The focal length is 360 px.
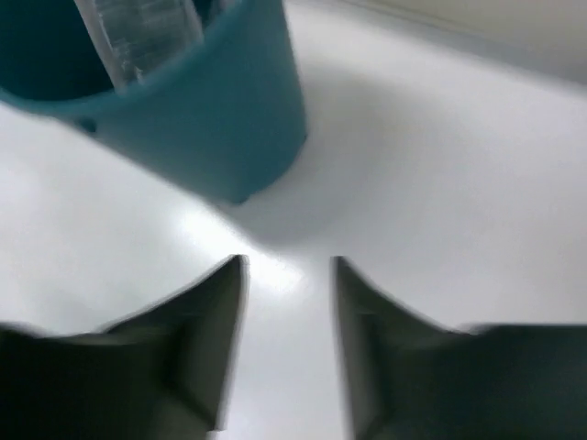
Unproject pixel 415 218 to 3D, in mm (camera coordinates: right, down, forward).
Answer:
(131, 1, 414)

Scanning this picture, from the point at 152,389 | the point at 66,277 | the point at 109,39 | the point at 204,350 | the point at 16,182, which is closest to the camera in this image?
the point at 152,389

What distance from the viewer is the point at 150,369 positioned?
0.061 metres

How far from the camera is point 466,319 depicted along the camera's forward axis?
14.79 inches

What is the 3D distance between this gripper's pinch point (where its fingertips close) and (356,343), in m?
0.066

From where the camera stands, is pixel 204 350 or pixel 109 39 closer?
pixel 204 350

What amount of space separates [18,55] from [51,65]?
0.029 metres

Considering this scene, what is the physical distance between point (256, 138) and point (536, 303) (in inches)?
12.90

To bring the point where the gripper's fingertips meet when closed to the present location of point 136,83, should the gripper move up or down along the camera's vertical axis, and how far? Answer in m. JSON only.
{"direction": "up", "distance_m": 0.099}

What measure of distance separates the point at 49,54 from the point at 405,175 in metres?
0.379

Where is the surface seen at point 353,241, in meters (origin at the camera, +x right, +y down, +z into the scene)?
(0.061, 0.028, 0.422)

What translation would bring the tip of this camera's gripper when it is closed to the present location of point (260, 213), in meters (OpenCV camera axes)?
(-0.047, -0.024, 0.308)

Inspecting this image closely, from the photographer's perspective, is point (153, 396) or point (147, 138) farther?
point (147, 138)

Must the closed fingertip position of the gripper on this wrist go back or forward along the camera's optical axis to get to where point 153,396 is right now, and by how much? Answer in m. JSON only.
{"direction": "back", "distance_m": 0.087}

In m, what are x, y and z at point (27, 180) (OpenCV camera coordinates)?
(-0.426, -0.058, 0.554)

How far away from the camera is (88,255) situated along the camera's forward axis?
1.629 ft

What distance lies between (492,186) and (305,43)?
1.042 feet

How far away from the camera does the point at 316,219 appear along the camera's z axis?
43.9 cm

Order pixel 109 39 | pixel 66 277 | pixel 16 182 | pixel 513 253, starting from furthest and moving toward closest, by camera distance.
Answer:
pixel 16 182 > pixel 66 277 > pixel 513 253 > pixel 109 39

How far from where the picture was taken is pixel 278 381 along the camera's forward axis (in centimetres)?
40.1

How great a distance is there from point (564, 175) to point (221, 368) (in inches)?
17.04

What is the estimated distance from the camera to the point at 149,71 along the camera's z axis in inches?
10.86

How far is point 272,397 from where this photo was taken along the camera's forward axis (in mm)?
398

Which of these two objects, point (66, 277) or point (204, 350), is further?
point (66, 277)

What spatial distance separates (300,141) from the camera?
1.389 feet

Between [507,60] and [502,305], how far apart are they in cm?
30.0

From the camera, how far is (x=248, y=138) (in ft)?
1.070
